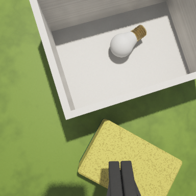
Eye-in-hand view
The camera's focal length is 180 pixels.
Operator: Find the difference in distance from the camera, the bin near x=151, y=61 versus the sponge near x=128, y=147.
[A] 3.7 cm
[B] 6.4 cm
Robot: [A]
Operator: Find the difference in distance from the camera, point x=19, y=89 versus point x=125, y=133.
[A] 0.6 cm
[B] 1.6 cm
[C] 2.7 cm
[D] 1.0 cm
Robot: [C]
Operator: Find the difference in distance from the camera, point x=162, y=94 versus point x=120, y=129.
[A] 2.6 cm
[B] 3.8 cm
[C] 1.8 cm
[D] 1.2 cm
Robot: [B]
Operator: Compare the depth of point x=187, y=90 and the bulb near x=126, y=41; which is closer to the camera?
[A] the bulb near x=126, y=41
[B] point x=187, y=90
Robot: [A]
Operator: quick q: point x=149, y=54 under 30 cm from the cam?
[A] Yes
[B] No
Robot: [A]
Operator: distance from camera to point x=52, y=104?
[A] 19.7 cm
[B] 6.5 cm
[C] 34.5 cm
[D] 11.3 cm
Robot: [A]
